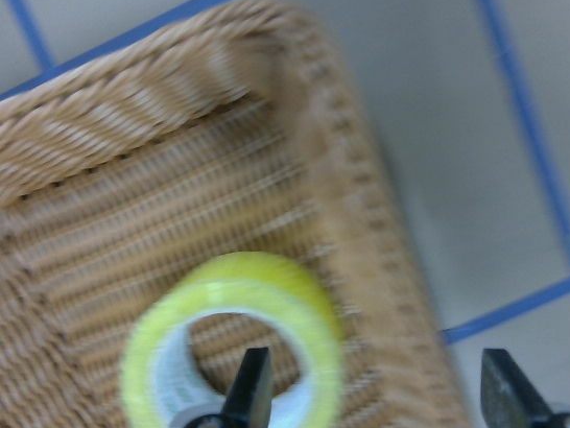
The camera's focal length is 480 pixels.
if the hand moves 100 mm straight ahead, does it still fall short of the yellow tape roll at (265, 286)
no
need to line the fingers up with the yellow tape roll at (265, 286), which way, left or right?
left
